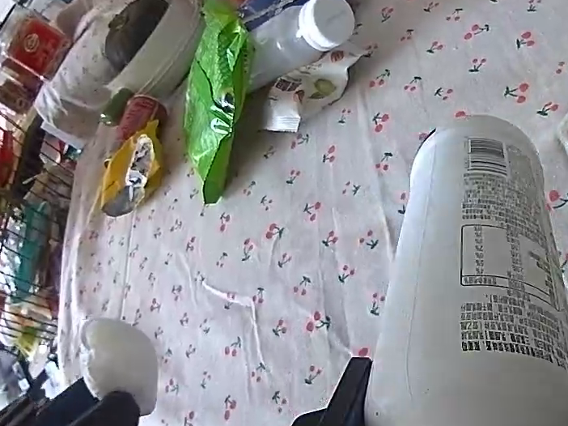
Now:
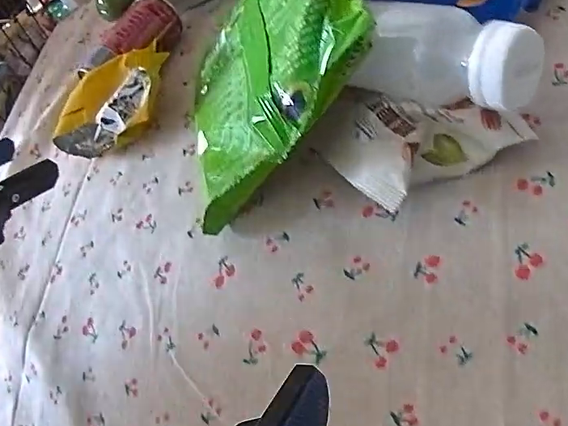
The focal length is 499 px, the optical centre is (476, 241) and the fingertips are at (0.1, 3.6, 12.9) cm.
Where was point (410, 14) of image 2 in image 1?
[270, 24]
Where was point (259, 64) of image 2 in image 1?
[208, 95]
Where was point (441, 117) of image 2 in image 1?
[310, 69]
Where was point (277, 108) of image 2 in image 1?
[221, 109]
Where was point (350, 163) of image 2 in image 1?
[271, 119]
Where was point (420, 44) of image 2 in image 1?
[278, 37]
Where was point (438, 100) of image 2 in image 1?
[305, 62]
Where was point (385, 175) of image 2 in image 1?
[286, 113]
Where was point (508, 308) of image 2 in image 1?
[374, 151]
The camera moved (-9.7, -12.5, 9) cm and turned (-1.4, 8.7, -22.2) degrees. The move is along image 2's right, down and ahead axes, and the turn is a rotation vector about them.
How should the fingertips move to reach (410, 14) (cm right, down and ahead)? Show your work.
Match in image 1: (270, 24)
Lens distortion: too large to triangulate
Estimated depth ≈ 21.3 cm
Right of the camera ≈ -3.1 cm
Down from the camera ≈ -10.6 cm
From the fingertips = (right, down, depth) - fingertips = (-3.1, -10.6, 21.3) - (0.1, 3.6, 12.9) = (-3.2, -14.2, 8.4) cm
Between the fingers? no
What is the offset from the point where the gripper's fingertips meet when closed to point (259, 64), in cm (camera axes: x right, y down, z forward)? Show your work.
Match in image 1: (208, 95)
Lens distortion: too large to triangulate
Estimated depth ≈ 24.0 cm
Right of the camera ≈ -11.8 cm
Down from the camera ≈ -9.6 cm
From the fingertips = (right, down, depth) - fingertips = (-11.8, -9.6, 24.0) - (0.1, 3.6, 12.9) = (-11.9, -13.2, 11.1) cm
Between the fingers? no
